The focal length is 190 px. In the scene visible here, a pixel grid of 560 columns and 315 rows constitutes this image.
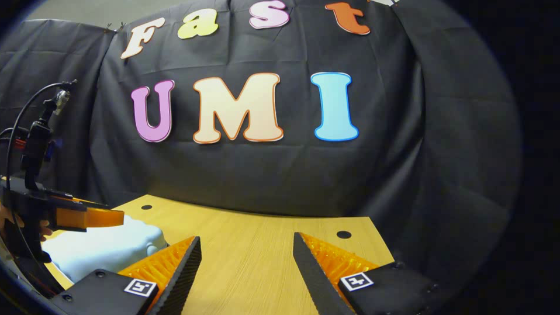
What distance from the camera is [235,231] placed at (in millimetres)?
610

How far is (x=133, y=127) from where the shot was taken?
0.714m

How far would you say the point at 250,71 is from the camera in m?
0.693

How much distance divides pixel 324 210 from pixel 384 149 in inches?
15.39

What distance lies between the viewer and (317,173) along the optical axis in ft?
2.387

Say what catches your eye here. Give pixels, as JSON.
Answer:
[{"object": "closed suitcase", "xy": [104, 246]}]

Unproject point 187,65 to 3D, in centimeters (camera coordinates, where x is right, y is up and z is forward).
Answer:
(-39.9, 48.8, 68.8)

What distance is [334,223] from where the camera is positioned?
0.697 m

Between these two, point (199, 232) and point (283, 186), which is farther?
point (283, 186)

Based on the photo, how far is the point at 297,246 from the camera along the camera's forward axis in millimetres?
144

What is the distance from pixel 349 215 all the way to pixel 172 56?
1.184 meters

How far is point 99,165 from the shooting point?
729mm

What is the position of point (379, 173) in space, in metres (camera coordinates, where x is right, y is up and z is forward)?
(0.441, -0.076, 0.741)

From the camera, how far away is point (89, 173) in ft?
2.140

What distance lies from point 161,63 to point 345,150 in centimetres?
96.5

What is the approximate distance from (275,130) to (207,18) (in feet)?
2.571

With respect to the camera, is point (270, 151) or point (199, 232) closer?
point (199, 232)

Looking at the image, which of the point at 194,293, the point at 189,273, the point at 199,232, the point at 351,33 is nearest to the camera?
the point at 189,273
